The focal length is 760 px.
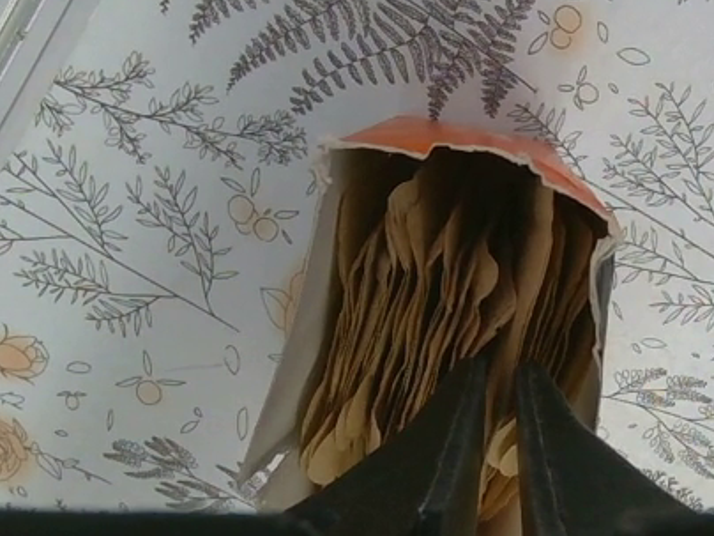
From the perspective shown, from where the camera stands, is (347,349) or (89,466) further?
(89,466)

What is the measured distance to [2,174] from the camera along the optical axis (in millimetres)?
281

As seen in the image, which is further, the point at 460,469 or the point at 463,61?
the point at 463,61

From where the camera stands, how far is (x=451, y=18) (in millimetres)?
242

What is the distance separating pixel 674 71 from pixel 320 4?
11.5cm

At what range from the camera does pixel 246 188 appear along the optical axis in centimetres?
26.7

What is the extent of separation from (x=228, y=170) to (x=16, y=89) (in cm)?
9.3

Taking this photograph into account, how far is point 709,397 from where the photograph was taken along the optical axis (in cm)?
25.7

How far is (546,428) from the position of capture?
101mm

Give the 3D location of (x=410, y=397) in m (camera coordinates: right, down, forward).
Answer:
(0.011, 0.025, 0.148)

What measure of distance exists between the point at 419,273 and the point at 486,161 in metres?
0.025

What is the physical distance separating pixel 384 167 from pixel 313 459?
61 mm

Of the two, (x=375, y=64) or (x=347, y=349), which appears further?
(x=375, y=64)

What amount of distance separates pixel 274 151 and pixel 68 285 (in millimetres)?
88

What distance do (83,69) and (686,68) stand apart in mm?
195

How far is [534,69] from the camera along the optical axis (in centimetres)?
24.1

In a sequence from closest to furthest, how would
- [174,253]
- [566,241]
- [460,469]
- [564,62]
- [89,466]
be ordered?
[460,469]
[566,241]
[564,62]
[174,253]
[89,466]

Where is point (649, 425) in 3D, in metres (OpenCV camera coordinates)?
(0.107, 0.058, 0.264)

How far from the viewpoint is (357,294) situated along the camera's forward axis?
0.148m

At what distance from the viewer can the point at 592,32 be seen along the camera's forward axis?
0.770 ft

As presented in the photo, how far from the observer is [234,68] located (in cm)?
25.8

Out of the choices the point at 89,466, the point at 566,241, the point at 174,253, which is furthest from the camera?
the point at 89,466

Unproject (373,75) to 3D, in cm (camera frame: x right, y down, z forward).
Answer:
(0.6, -6.2, 25.0)
